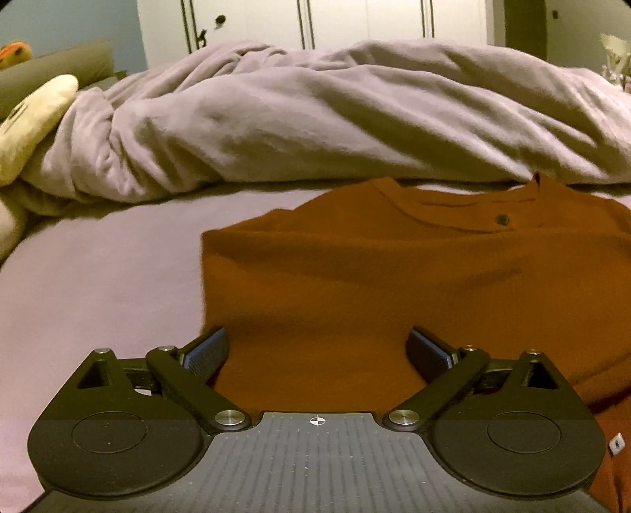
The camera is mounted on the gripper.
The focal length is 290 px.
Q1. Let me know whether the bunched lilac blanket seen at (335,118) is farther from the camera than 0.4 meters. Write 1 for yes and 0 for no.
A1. 0

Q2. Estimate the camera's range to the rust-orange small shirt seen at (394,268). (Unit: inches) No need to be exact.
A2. 7 inches

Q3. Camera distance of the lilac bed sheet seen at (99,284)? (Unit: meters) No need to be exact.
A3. 0.22 meters

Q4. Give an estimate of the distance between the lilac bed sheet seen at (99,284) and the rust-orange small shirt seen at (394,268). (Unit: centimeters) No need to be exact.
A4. 26 centimeters

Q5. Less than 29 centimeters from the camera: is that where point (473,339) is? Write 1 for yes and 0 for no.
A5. 1

